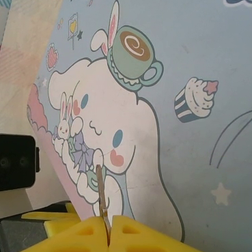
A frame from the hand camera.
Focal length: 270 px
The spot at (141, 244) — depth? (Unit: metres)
Close to 0.072m.
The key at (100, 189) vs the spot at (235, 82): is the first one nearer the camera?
No.
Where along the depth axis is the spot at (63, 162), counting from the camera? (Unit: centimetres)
Estimated at 14.8cm.
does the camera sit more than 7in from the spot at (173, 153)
No.
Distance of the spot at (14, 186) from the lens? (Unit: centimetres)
Maybe 19.5cm.
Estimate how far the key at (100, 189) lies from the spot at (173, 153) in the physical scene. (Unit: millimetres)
39mm
